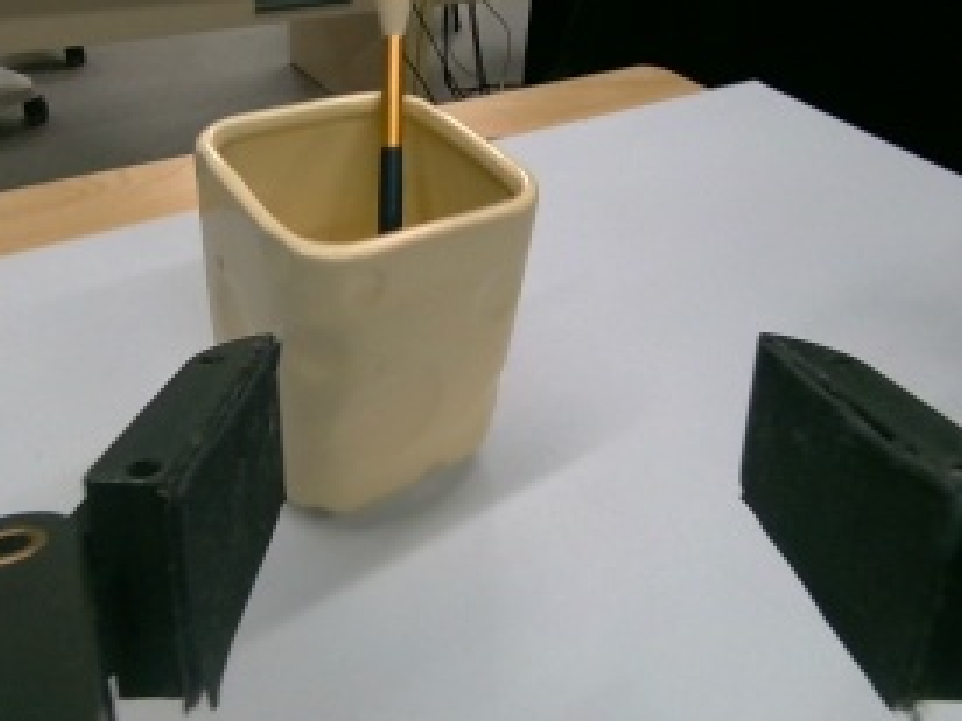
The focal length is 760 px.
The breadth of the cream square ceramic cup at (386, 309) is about 9.4 cm.
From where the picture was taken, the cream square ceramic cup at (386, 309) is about 19.8 cm away.
